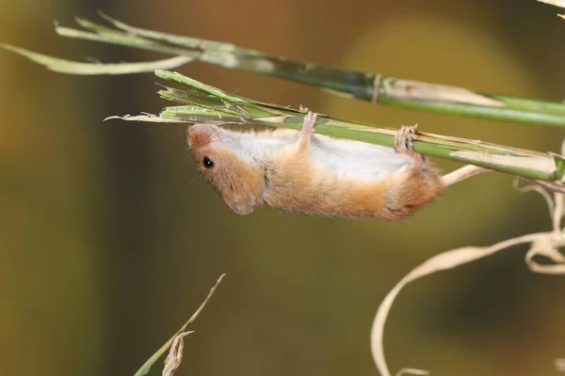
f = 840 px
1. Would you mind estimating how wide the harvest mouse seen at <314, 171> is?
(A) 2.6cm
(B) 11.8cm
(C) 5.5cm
A
